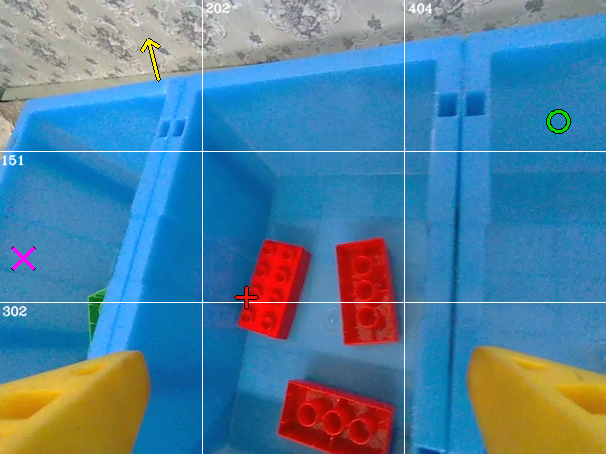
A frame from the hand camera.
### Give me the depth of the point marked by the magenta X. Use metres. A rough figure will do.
0.27 m

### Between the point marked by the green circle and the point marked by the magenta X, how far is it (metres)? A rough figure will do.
0.35 m

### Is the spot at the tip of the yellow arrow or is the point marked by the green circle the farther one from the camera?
The spot at the tip of the yellow arrow

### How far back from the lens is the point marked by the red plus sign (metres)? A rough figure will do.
0.26 m

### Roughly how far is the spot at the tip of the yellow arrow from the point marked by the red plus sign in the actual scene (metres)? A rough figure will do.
0.30 m

